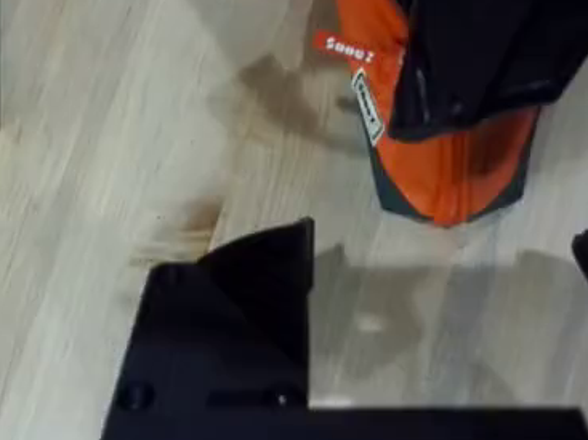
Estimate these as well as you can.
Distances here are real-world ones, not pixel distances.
Measure pixel (369, 168) to pixel (52, 207), straight line. Use a full sentence.
Between pixel (369, 168) and pixel (52, 207), the distance is 19.8 centimetres.

What's the z-distance of pixel (223, 28) from the camera? Use a full sentence.
The distance between the lens and pixel (223, 28) is 36.9 centimetres.

What's the z-distance of pixel (88, 421) from the camera? Use a full sentence.
Pixel (88, 421) appears at a camera distance of 34.1 centimetres.

I'd like the distance from the camera to pixel (375, 117). Use a full sentence.
Relative to the camera, pixel (375, 117) sits at a depth of 29.1 centimetres.

What's the distance from my viewpoint to pixel (335, 253)? Use a full sentence.
The scene depth at pixel (335, 253) is 33.1 centimetres.

Estimate the distance that separates pixel (375, 117) and pixel (223, 28). Use a full sentence.
A string stretched from pixel (375, 117) to pixel (223, 28) would measure 13.6 centimetres.

what is distance between pixel (88, 421) and pixel (342, 199)
Use a full sentence.
The distance separating pixel (88, 421) and pixel (342, 199) is roughly 19.3 centimetres.

